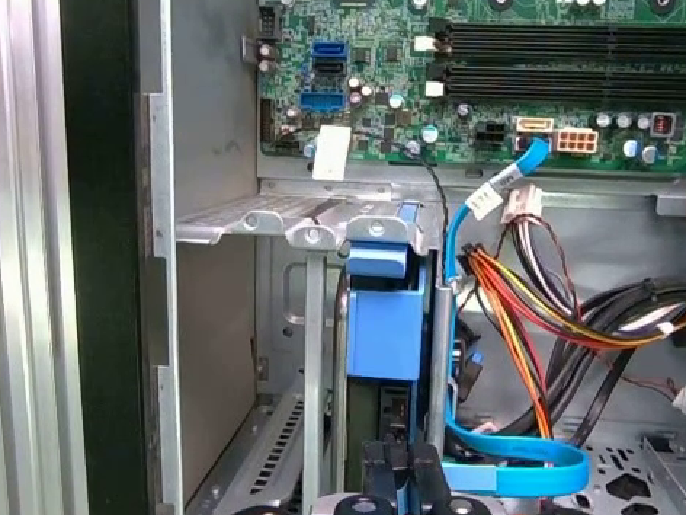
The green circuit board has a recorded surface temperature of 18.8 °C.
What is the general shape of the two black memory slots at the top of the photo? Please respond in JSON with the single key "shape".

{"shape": "long and narrow rectangle"}

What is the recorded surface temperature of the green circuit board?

The recorded surface temperature of the green circuit board is 18.8 °C.

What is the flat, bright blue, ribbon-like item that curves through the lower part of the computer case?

It is a cable.

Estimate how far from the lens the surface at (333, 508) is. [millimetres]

116mm

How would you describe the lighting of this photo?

Bright and fairly even.

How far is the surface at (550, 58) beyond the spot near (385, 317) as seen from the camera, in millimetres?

103mm

